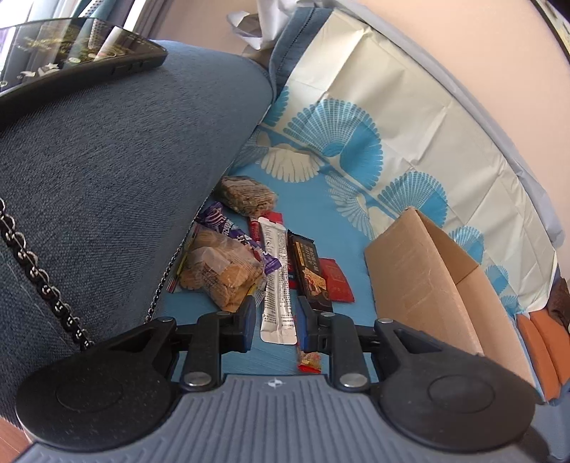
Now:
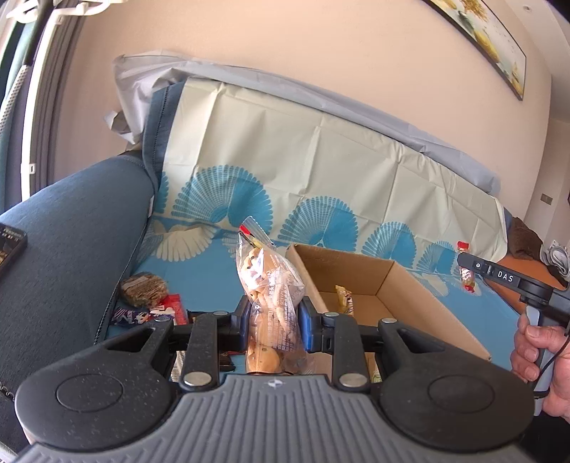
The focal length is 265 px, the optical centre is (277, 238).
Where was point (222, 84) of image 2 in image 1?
[369, 28]
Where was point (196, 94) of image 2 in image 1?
[341, 26]
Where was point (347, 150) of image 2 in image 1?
[462, 142]
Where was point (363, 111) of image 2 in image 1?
[483, 112]
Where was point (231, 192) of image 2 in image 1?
[350, 133]
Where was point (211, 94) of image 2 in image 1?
[356, 32]
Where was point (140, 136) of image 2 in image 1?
[269, 43]
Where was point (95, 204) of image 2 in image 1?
[234, 75]
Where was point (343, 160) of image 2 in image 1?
[456, 149]
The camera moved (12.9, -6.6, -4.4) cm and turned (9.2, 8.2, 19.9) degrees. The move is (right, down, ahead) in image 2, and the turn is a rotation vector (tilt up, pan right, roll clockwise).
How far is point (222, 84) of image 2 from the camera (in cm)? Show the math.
In image 1: (369, 28)
Lens distortion: too large to triangulate
Estimated depth ≈ 63.4 cm
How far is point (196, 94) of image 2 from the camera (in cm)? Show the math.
In image 1: (341, 26)
Lens distortion: too large to triangulate
Estimated depth ≈ 61.2 cm
